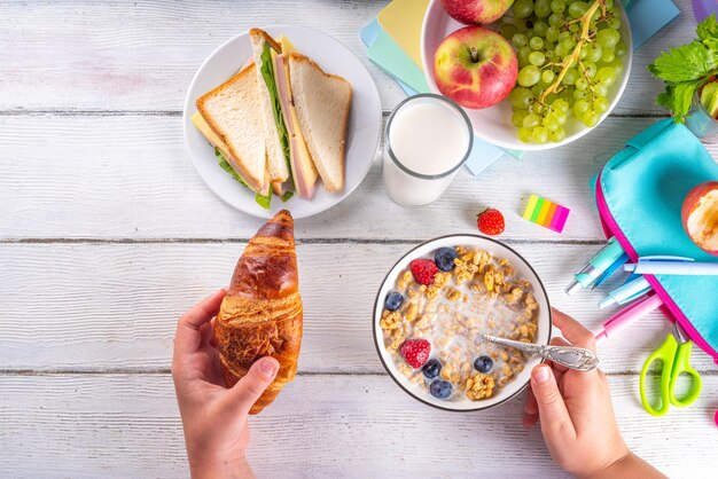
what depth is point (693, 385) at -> That's 91.6 cm.
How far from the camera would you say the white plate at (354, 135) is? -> The depth is 89.3 cm.
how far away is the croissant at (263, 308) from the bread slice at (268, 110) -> I'd say 17.7 cm.
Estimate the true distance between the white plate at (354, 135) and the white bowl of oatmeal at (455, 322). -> That's roughly 18.8 cm.
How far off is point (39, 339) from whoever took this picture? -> Somewhere near 92.6 cm.
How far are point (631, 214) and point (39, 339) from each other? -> Looks like 54.7 cm.
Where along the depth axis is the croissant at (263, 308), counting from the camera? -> Around 81.8 cm.
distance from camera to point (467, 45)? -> Somewhere near 82.7 cm.
